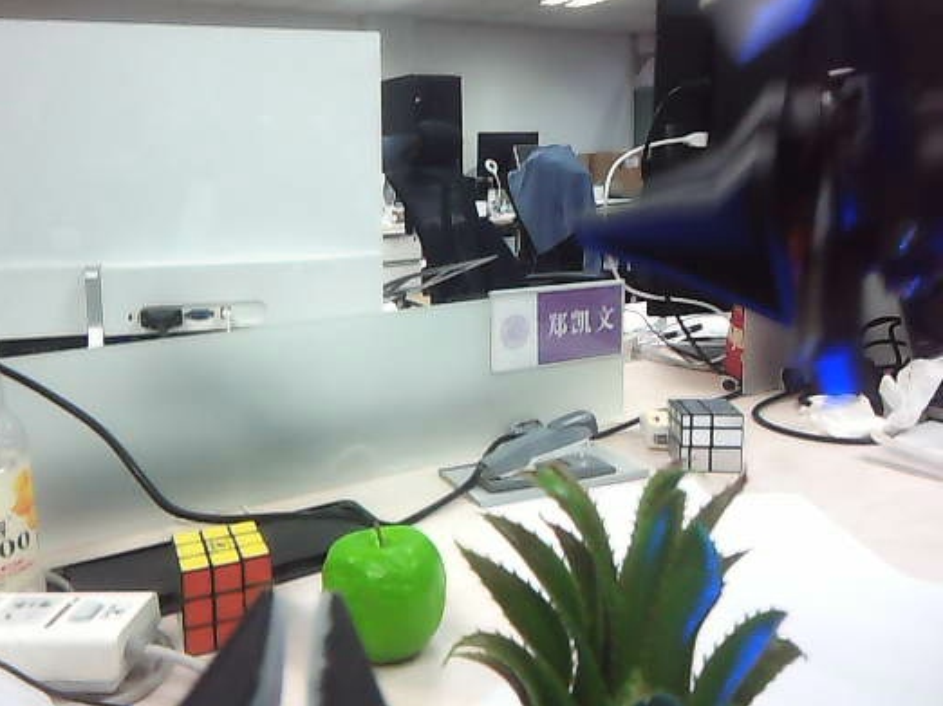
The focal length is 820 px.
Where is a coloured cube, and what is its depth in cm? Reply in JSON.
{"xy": [226, 564], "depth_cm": 51.6}
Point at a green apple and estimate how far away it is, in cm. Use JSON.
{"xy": [387, 571], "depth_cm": 48.9}
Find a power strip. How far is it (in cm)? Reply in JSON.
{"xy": [78, 643], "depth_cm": 46.3}
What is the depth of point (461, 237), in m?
2.659
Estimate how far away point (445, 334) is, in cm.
82.9
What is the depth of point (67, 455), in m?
0.678
